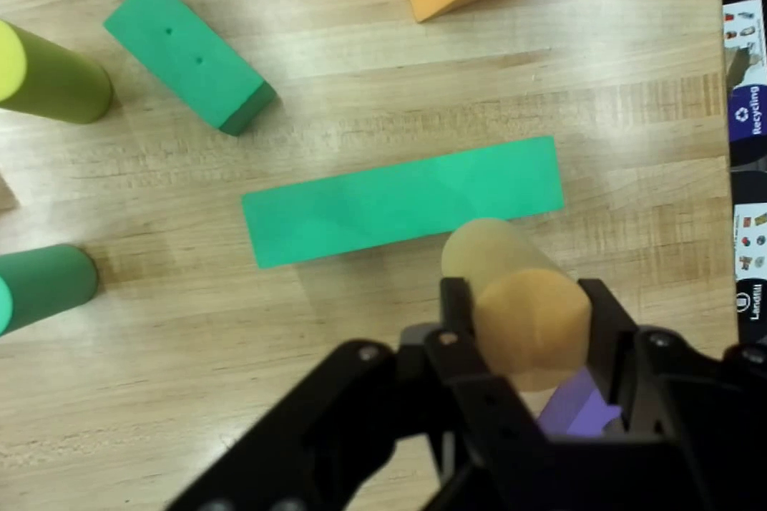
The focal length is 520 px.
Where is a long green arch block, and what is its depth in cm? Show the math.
Location: (329, 216)
Endpoints: (249, 232), (558, 170)
Apparent span = sqrt((558 - 249)**2 + (232 - 170)**2) = 315 px
True span ~ 15.0 cm
Distance from the camera = focal length * true span / apparent span = 520 * 15.0 / 315 = 24.8 cm
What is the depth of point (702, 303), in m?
0.353
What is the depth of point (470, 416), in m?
0.090
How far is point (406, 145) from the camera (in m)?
0.322
